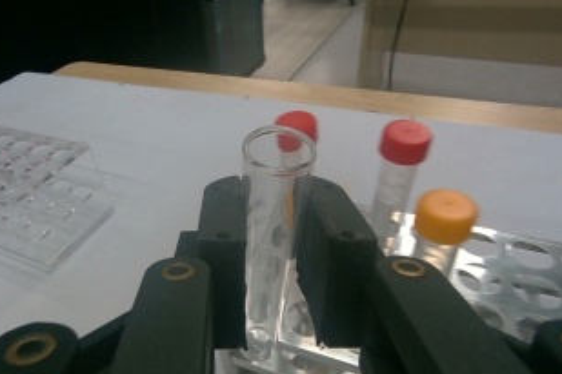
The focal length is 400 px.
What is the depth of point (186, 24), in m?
1.528
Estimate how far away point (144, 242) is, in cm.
32.8
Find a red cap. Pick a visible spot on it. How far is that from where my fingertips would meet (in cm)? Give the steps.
Where the fingertips would meet: at (272, 237), depth ~ 11.2 cm
Red cap: at (406, 137), depth ~ 17.0 cm
Forward = object depth - fingertip depth = 17.0 - 11.2 = 5.8 cm
Right of the fingertips ~ 6.2 cm
Down from the fingertips ~ -4.0 cm
Distance = sqrt(forward**2 + right**2 + down**2) = sqrt(5.8**2 + 6.2**2 + (-4.0)**2) = 9.4 cm
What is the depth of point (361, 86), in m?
1.666
